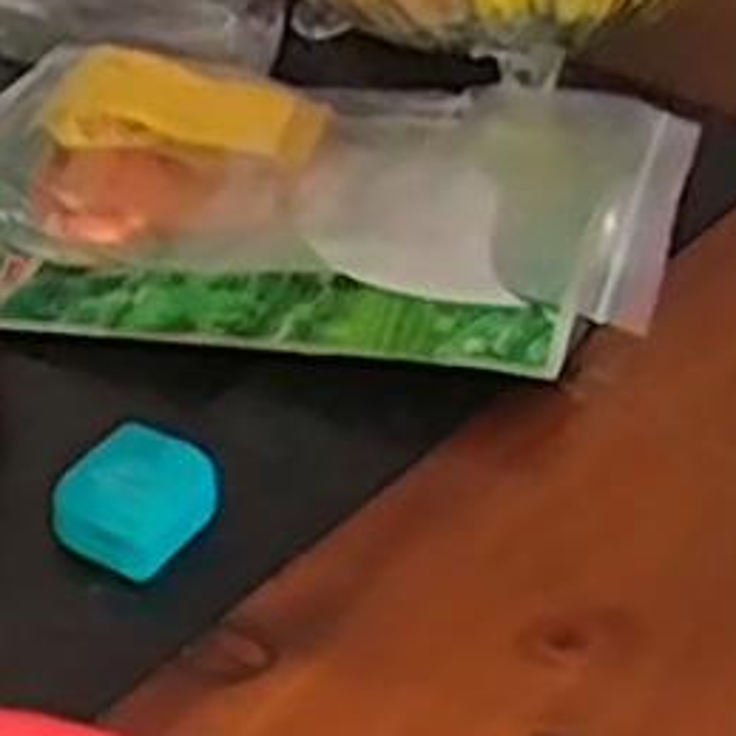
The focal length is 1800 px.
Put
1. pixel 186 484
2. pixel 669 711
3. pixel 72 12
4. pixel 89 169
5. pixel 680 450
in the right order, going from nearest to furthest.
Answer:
pixel 669 711
pixel 186 484
pixel 680 450
pixel 89 169
pixel 72 12

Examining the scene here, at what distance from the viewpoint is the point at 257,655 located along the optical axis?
1.617 ft

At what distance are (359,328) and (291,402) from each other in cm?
3.4

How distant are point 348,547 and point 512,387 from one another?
3.32 inches

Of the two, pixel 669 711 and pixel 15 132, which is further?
pixel 15 132

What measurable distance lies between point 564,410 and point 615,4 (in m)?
0.191

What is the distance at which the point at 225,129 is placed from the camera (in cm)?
71.5

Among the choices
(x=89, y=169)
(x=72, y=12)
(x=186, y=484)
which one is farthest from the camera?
(x=72, y=12)

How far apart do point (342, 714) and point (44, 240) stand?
0.238m

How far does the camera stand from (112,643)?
0.500m

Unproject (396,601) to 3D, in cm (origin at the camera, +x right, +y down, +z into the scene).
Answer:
(0.8, 6.6, 50.7)

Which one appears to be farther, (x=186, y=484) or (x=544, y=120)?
(x=544, y=120)

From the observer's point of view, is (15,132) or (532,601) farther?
(15,132)

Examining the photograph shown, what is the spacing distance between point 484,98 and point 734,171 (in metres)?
0.119

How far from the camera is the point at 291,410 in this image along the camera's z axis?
59.0cm

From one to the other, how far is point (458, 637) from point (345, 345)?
128 mm

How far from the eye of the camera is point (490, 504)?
0.548 meters

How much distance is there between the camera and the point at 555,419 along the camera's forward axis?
0.576 metres

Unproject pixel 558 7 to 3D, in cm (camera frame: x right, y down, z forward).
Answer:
(7.2, -13.7, 69.9)

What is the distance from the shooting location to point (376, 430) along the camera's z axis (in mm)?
584

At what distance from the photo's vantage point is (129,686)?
1.609ft

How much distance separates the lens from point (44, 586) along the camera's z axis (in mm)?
516

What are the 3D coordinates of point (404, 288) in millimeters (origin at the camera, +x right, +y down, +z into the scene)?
(12, -27, 605)
